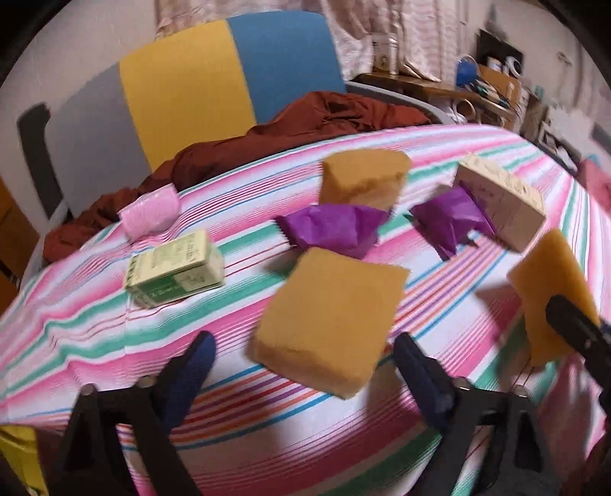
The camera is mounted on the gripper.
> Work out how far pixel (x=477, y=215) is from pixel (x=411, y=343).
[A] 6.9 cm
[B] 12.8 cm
B
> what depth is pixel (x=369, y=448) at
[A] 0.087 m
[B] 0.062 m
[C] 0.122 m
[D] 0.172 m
A
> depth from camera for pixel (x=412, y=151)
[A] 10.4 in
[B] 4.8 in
A
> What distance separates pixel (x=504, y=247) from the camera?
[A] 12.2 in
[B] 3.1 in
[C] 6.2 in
C
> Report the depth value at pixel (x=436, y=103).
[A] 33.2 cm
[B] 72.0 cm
B
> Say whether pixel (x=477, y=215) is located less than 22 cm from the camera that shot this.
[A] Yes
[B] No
A
